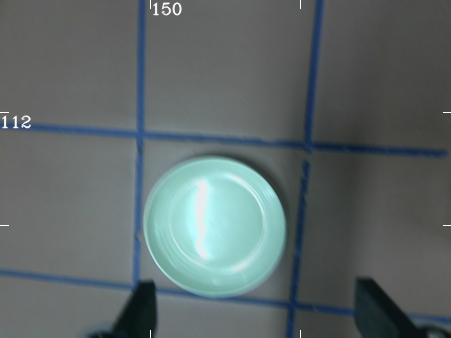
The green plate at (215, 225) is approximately 21 centimeters in width.
